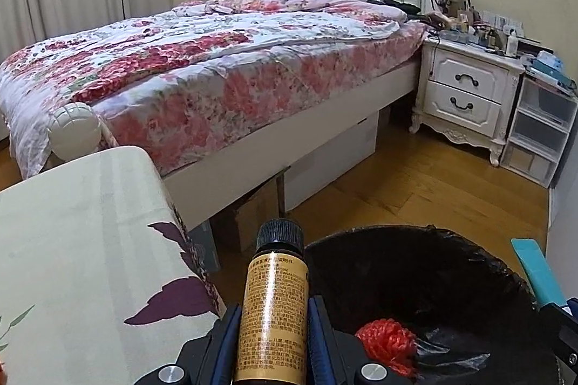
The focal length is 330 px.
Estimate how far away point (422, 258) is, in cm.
30.5
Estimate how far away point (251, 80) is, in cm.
72.0
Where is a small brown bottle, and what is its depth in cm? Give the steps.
Location: (272, 320)
Opposite edges: (241, 309), (307, 314)
Size in pixels = sqrt((307 - 241)^2 + (314 - 309)^2) = 66 px
Real size ≈ 2.2 cm
Distance = focal length * real size / size in pixels = 330 * 2.2 / 66 = 11.0 cm
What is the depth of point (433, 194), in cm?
127.1
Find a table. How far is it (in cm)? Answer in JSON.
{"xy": [66, 212], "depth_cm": 23.7}
